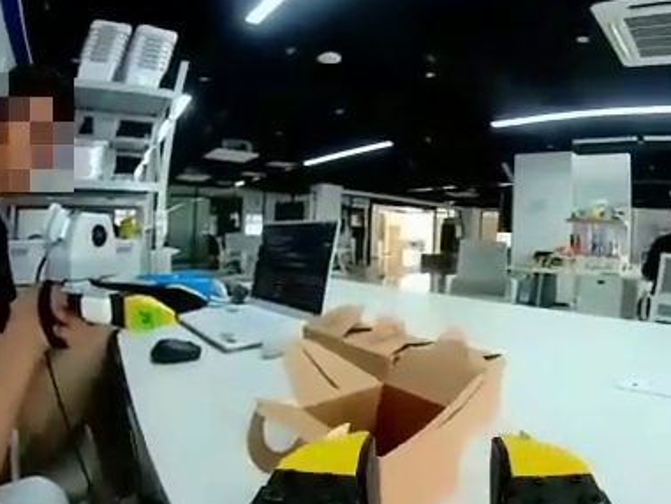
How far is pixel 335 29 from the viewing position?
2.714 m

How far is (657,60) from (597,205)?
1.958m

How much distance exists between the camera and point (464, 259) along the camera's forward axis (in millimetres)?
3138

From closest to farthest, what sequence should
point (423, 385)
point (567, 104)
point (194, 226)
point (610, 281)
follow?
1. point (423, 385)
2. point (610, 281)
3. point (567, 104)
4. point (194, 226)

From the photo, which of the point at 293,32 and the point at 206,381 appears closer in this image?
the point at 206,381

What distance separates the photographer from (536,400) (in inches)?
17.25

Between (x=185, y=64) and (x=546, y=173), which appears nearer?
(x=185, y=64)

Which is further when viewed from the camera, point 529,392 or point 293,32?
point 293,32

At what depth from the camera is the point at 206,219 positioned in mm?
5913

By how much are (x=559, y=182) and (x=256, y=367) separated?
532.7cm

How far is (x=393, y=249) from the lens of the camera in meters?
5.395

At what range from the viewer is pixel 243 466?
32.4cm

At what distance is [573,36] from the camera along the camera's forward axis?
206.9cm

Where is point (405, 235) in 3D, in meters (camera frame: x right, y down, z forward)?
(1.032, -0.248, 5.389)

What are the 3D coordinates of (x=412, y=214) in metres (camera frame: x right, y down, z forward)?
(1.136, -0.564, 5.388)

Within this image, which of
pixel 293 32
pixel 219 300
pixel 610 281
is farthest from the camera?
pixel 293 32

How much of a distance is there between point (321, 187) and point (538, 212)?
3.276 metres

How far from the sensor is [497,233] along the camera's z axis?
203.32 inches

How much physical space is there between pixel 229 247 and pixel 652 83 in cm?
606.5

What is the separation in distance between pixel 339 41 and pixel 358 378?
3226mm

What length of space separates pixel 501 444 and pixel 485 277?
3.137 meters

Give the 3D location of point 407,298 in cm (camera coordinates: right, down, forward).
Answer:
(26.3, 17.2, 133.6)

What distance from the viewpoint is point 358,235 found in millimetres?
5461
